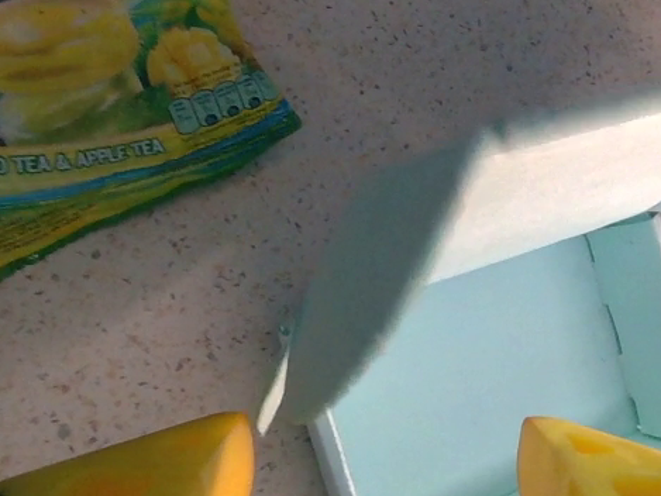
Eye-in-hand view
If a marble started at the packet at pixel (x=97, y=83) and rolled straight toward the left edge of the photo, would it cross the photo's centre line?
(1) no
(2) yes
=> (1) no
On which side of the packet at pixel (x=97, y=83), right or left as the camera sees it, should a brace go so it doesn't tip when the gripper pushes it sideways?
(1) left
(2) right
=> (1) left
